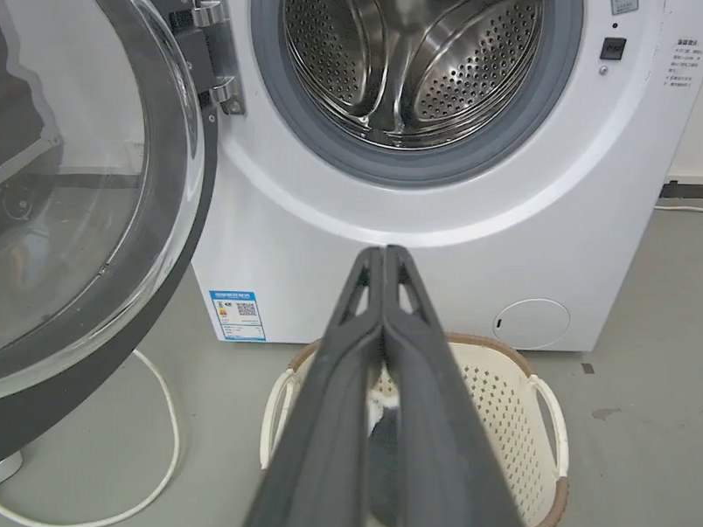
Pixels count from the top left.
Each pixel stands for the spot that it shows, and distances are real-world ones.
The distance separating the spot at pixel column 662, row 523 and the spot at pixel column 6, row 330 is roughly 0.700 meters.
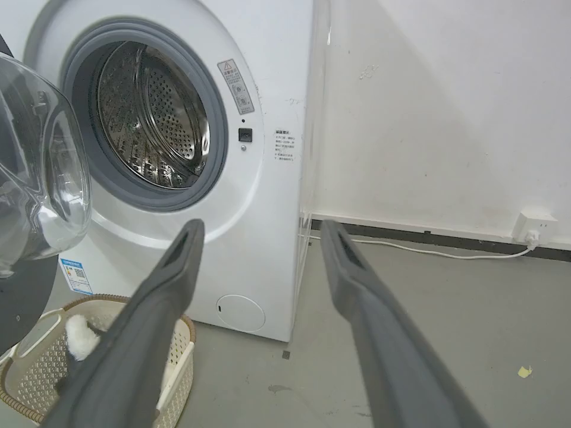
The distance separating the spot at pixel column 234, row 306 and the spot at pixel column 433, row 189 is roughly 0.731 meters.
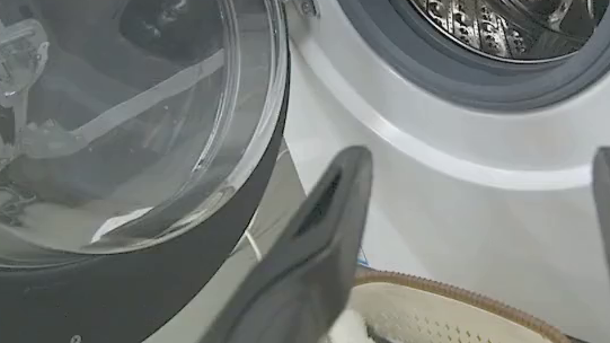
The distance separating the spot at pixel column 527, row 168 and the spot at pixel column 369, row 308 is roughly 0.236 meters.
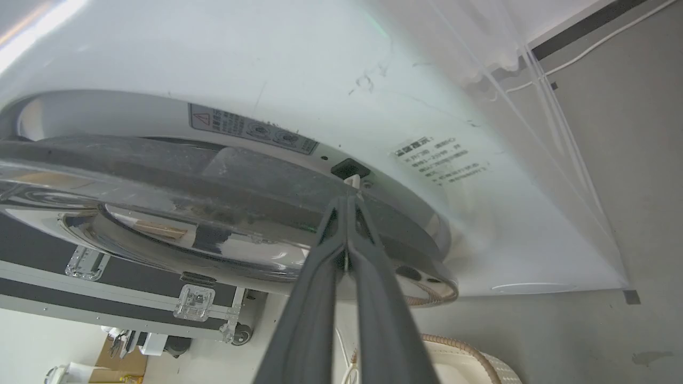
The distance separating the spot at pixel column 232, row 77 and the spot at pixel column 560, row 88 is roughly 0.721 meters.
